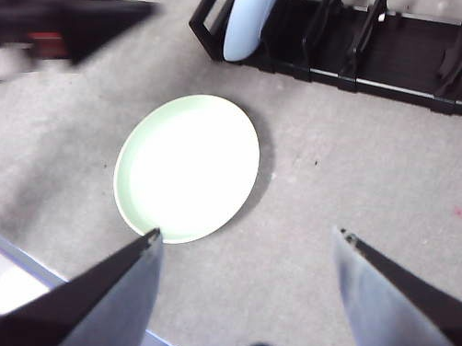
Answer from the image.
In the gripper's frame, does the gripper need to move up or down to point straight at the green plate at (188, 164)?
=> down
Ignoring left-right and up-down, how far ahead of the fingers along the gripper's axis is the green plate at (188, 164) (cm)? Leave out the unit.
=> 40.4
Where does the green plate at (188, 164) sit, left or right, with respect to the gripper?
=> left
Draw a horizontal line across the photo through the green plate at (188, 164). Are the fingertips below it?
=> yes
